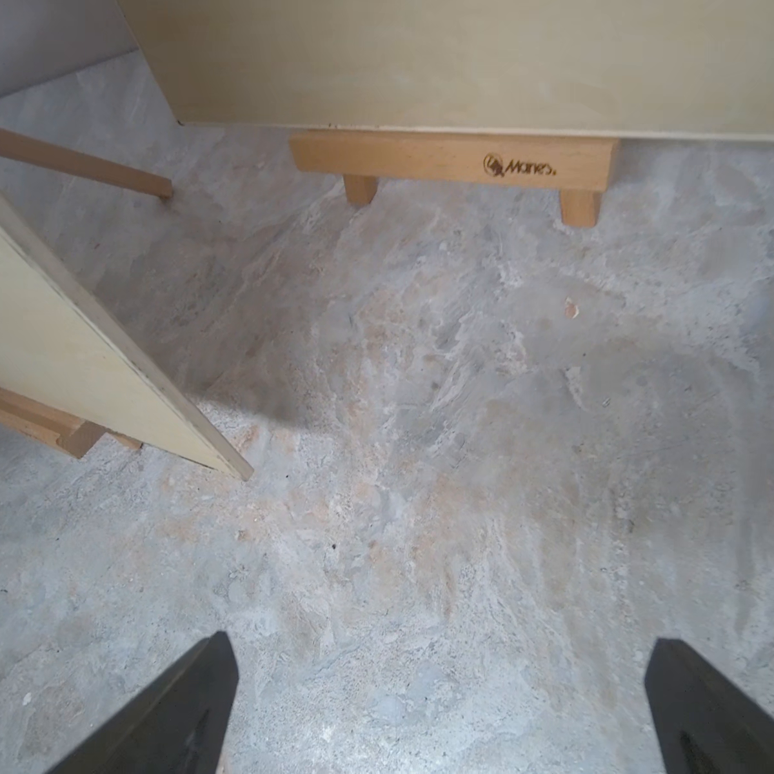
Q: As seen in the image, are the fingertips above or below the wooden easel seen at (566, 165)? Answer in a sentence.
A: The fingertips appear below the wooden easel seen at (566, 165) in the image.
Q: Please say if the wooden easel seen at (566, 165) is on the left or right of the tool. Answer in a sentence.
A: I'd say right.
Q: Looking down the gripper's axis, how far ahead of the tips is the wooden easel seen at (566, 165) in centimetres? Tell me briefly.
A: 17.6 centimeters from the fingertips.
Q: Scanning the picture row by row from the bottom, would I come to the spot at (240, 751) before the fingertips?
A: Yes.
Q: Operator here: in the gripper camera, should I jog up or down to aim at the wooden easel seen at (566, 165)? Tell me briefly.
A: Up, in its own frame.
